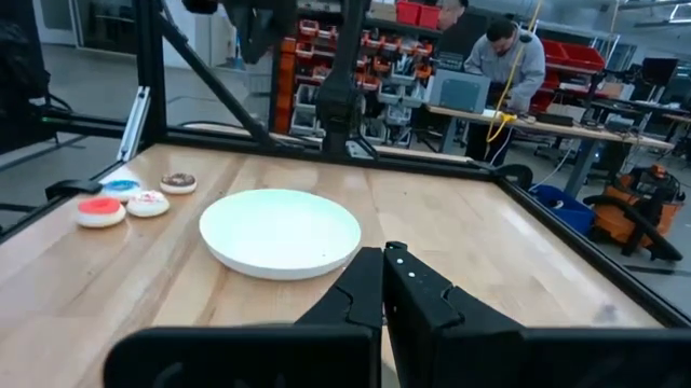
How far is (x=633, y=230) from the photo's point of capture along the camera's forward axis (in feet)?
6.971

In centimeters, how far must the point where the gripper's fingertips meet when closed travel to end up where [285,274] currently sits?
25.7

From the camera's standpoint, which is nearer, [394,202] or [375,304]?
[375,304]

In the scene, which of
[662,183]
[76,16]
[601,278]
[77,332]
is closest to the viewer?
[77,332]

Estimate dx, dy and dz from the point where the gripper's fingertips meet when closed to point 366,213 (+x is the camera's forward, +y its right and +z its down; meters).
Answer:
(0.419, 0.019, 0.010)

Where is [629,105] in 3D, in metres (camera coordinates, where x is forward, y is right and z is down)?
(2.955, 2.433, -0.778)

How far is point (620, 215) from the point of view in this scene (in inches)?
86.00

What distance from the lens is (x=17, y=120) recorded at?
0.651 metres

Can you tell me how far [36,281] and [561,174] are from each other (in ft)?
12.419

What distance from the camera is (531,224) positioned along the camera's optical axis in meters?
0.583

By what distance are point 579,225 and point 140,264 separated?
2.626m

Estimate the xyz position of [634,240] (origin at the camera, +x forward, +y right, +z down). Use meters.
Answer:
(2.126, 1.777, 0.282)

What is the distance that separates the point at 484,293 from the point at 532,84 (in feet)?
7.279

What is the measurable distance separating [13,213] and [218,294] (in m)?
2.037

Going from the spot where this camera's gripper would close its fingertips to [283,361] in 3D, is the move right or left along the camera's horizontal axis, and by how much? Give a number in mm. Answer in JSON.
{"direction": "left", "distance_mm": 17}

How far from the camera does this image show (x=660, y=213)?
2068 millimetres

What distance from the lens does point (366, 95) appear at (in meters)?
2.036

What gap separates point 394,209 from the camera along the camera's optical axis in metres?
0.559

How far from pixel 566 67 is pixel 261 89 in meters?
2.800

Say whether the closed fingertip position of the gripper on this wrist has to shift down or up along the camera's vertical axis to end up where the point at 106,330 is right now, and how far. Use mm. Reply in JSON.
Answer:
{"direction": "down", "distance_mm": 89}

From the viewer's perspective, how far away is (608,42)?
377.7 centimetres

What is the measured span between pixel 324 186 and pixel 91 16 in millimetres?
4956

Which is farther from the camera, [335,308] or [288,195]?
[288,195]

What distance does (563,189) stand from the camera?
2.908m

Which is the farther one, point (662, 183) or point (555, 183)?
point (555, 183)

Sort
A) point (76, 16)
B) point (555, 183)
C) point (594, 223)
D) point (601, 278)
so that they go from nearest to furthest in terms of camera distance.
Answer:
point (601, 278), point (594, 223), point (555, 183), point (76, 16)

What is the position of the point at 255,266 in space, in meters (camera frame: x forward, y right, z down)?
(0.342, -0.090, 0.070)
